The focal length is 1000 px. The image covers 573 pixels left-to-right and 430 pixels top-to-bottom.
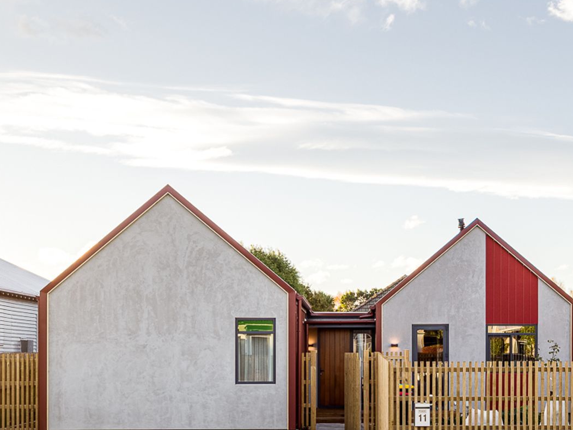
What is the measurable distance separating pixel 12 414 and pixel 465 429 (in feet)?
38.3

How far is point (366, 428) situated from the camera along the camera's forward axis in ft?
72.4

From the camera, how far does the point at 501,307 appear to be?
85.5 feet

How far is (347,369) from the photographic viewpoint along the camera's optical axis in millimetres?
25337

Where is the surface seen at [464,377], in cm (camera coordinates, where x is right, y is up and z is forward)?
(322, -292, 1798)

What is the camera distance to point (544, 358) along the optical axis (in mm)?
26162

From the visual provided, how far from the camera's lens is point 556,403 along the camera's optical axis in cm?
1779

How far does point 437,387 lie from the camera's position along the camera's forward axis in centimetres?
1793

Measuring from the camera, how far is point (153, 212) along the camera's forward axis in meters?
23.1

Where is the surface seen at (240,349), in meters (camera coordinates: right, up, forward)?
(-1.04, -3.06, 22.93)

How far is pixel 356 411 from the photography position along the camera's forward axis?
23.3m

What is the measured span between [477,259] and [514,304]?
1.54m

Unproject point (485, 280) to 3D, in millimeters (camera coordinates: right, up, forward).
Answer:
(5220, -1723, 26064)

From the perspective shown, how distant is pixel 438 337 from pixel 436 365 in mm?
8287

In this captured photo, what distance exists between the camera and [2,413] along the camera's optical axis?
24.0 m
